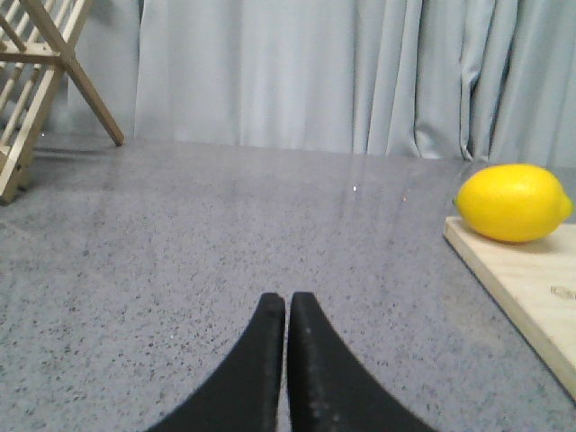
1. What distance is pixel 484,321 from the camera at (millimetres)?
roughly 308 millimetres
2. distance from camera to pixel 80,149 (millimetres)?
roughly 685 millimetres
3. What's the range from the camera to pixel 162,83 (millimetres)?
roughly 743 millimetres
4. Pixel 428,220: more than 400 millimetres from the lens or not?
yes
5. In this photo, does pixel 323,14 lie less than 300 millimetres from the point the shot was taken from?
no
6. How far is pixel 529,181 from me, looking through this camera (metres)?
roughly 0.365 metres
